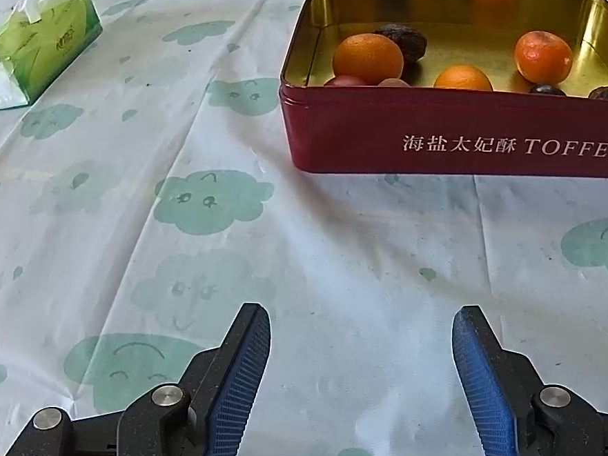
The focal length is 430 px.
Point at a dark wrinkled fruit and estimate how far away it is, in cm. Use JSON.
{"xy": [412, 42], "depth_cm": 26.4}
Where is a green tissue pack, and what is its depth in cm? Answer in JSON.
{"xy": [44, 33], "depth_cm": 29.3}
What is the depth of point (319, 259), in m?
0.184
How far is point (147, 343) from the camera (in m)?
0.157
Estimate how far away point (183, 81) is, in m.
0.289
